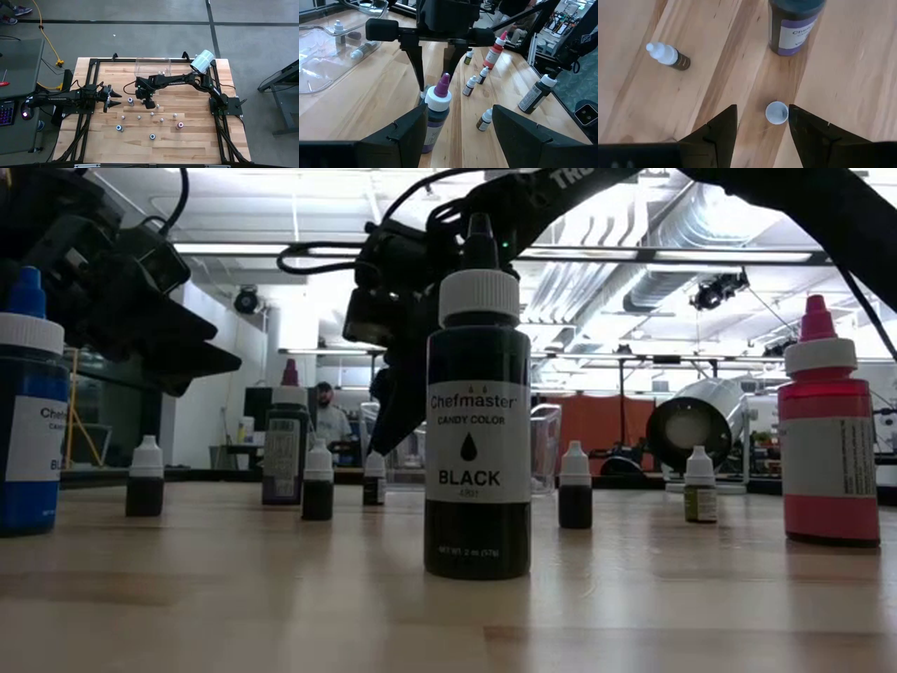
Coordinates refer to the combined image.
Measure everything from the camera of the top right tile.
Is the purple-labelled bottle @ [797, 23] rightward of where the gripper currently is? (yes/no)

yes

